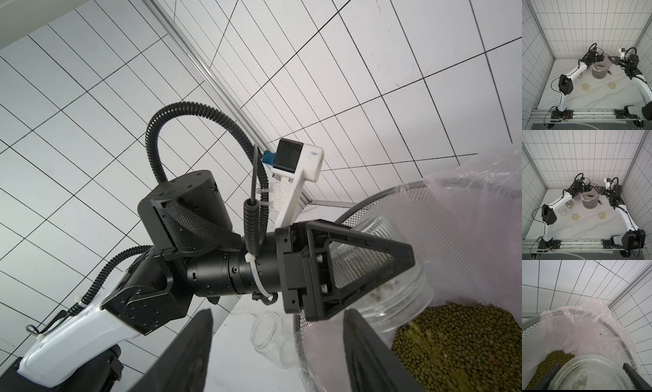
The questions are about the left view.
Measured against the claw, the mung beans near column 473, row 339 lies right.
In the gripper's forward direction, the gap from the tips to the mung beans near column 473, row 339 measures 12.2 cm.
